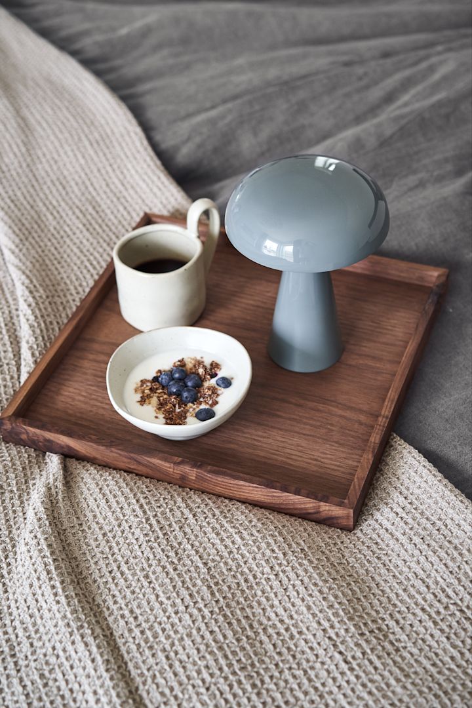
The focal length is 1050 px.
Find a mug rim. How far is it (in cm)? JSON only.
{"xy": [157, 229], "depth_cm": 114.7}
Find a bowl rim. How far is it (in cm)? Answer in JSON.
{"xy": [179, 427], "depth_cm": 98.9}
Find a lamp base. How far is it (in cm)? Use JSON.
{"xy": [305, 324], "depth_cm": 107.3}
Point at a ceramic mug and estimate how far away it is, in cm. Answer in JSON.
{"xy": [172, 284], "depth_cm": 109.7}
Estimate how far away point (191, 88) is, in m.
1.51
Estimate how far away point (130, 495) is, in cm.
99.2
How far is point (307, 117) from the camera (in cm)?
144.4
